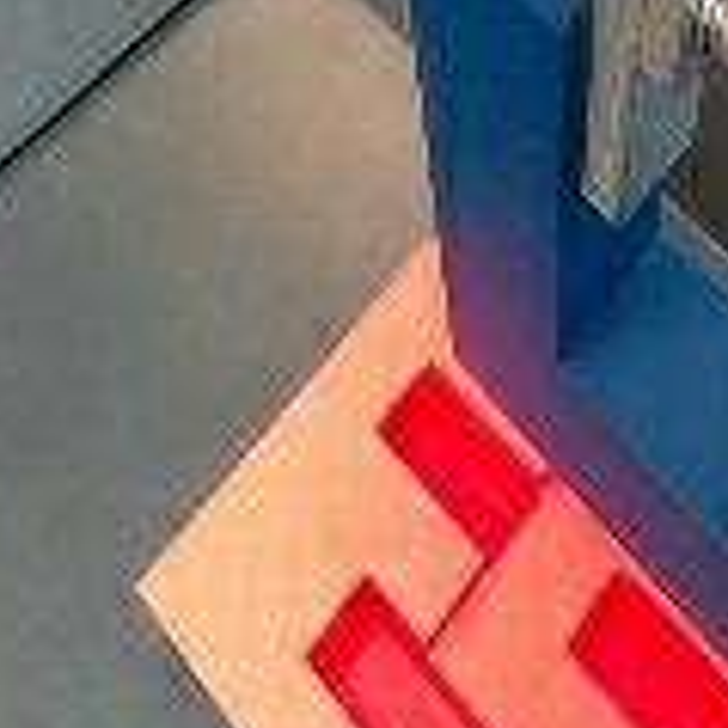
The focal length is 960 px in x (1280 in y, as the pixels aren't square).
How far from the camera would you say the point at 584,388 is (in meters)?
0.169

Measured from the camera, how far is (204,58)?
55.2cm

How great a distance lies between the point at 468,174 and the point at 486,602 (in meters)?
0.244

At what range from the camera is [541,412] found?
189mm

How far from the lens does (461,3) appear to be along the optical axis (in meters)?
0.128

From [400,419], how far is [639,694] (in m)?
0.129

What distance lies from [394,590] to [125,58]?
1.006ft

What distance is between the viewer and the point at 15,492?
468 mm

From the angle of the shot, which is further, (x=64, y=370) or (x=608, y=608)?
(x=64, y=370)

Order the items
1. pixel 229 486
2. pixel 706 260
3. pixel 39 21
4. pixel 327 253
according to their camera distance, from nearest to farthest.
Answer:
pixel 229 486, pixel 706 260, pixel 327 253, pixel 39 21

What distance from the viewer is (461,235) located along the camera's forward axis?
6.72 inches

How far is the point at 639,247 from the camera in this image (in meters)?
0.171

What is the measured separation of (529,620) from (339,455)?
0.091 m

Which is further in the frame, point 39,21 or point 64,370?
point 39,21

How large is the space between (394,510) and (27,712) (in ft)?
0.562

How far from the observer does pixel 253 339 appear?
48.4cm

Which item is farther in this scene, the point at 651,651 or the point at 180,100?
the point at 180,100

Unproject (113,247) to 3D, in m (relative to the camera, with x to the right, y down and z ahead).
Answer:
(-0.128, -0.046, 0.512)

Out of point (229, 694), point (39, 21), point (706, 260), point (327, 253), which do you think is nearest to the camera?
point (229, 694)

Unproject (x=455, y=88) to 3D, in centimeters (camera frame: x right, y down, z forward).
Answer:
(1.4, -3.1, 14.2)

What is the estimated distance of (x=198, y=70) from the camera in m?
0.549

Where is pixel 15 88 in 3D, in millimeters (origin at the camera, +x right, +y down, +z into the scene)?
(-185, -112, 533)

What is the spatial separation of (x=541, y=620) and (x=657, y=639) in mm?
48
